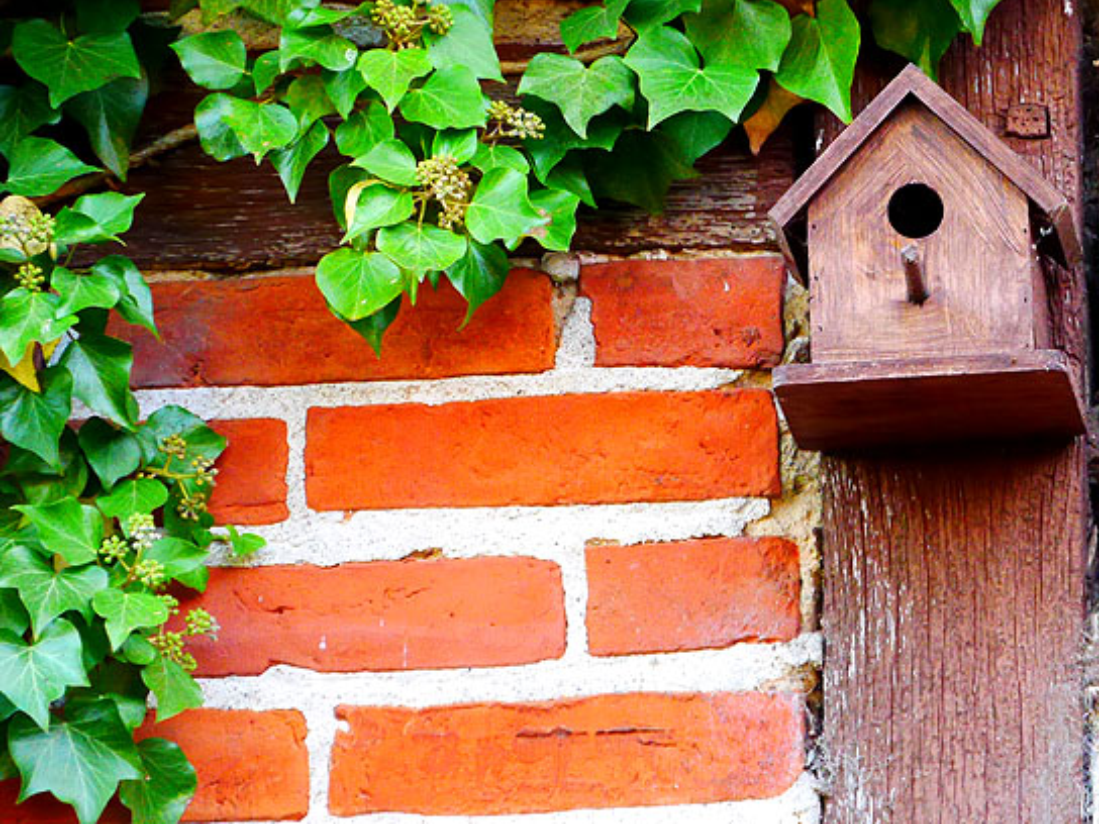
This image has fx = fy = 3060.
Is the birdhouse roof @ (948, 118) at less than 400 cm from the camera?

Yes.

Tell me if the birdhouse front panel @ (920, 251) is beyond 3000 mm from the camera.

No.

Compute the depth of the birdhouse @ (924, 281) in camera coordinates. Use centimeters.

~141.3 cm.

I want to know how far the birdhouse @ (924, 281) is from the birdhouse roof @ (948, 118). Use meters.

~0.077 m.

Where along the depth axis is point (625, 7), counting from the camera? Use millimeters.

~1567 mm.

